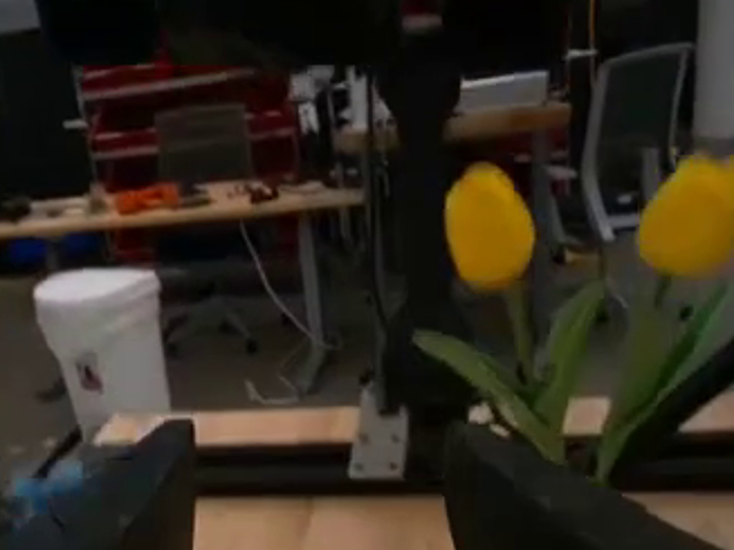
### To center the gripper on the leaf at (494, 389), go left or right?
right

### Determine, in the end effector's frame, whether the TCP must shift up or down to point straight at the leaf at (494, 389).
down

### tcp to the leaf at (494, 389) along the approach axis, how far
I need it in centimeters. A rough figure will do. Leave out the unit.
22

